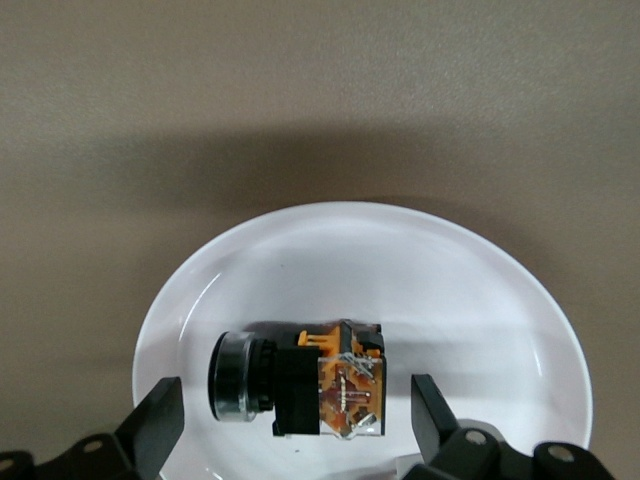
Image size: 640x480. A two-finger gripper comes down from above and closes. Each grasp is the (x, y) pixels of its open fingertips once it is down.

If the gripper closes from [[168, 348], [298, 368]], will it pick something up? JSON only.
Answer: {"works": false, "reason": "finger_hits_object"}

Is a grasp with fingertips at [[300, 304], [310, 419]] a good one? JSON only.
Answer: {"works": true}

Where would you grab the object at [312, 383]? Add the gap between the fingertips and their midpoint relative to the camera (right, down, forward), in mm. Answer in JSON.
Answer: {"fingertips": [[271, 282], [346, 442]], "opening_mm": 84, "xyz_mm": [-4, 53, 162]}

